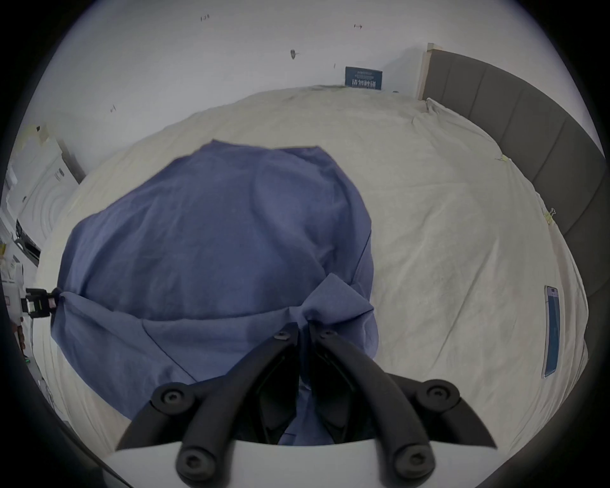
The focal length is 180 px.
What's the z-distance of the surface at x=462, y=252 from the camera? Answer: 14.8 cm
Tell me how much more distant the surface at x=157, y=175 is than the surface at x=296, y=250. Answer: 8.3 cm
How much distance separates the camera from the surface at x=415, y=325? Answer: 12.3 cm
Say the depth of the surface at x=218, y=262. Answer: 14.8 cm
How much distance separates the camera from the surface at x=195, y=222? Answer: 16.9 cm
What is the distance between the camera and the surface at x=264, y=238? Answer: 15.3 cm
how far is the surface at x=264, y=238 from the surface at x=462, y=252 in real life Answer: 20.7 cm
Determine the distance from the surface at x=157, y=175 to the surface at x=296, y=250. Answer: 28.9 cm
